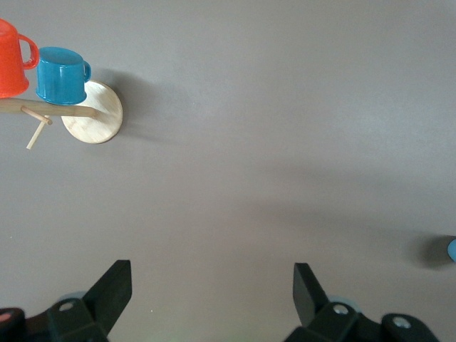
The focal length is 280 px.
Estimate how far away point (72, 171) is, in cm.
61.3
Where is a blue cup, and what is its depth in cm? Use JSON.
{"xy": [62, 70], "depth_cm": 42.3}
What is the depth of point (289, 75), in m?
0.561
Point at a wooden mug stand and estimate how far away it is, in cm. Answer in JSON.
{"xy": [92, 121], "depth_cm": 57.8}
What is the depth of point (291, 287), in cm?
64.6
